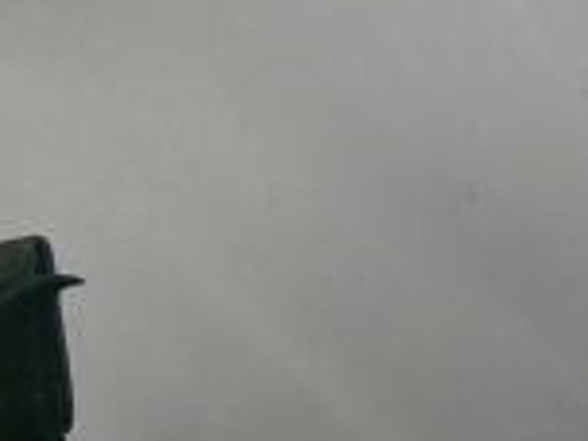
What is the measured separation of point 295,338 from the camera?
0.424ft

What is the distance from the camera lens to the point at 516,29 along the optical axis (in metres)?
0.155

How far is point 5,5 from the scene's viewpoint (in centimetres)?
18.3

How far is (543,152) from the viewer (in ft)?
0.456

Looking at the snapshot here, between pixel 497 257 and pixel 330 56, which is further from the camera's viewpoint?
pixel 330 56

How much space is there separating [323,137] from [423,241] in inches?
1.11

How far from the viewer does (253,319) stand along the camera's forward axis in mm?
133

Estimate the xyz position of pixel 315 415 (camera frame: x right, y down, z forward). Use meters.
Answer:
(0.003, 0.028, 0.122)

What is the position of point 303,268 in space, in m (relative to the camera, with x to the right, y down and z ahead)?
(0.002, 0.008, 0.136)

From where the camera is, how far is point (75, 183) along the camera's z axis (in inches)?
6.05

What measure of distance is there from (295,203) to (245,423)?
38 mm

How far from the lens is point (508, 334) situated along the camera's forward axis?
0.402 feet

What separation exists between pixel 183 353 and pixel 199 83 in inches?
2.17

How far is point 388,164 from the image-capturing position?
0.144 m

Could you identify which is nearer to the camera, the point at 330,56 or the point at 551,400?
the point at 551,400

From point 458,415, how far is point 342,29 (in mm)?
80

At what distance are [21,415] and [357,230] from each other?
6.6cm

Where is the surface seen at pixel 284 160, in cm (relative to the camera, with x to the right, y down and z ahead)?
(-0.1, -1.0, 14.8)

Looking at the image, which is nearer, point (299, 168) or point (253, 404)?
point (253, 404)

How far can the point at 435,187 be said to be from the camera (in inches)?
5.48

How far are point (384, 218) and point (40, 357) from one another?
0.214ft
